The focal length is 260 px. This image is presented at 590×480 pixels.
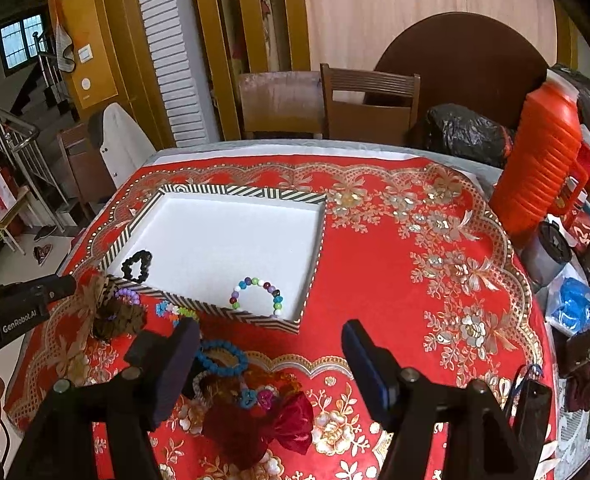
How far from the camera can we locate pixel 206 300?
319 mm

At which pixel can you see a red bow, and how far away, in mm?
(292, 421), 202 mm

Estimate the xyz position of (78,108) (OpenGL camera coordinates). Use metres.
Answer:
(-1.107, 0.734, -0.854)

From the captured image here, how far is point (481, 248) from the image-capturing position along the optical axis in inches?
14.61

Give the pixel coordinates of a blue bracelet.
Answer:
[221, 359]

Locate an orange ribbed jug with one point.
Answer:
[539,158]

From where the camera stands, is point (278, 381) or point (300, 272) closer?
point (278, 381)

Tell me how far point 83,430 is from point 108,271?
381mm

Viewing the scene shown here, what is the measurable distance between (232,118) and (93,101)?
755 mm

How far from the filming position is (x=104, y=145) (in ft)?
2.646

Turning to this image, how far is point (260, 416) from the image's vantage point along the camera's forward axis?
0.717ft

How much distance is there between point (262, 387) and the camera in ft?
0.803

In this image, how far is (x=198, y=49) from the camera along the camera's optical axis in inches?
35.67

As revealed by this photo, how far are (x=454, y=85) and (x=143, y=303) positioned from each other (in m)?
1.207

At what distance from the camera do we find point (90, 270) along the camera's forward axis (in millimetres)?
359

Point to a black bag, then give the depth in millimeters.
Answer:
(464, 135), 665 millimeters

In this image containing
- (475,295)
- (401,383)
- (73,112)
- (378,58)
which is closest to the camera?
(401,383)

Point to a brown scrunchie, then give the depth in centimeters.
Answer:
(121,319), 27.4 centimeters

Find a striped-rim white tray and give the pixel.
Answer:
(313,262)

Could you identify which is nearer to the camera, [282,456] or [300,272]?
[282,456]

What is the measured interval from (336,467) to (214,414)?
14.2 centimetres

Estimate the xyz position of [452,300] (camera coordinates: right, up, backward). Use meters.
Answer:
(0.229, -0.082, -0.310)

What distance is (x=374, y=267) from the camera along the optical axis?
35.5cm
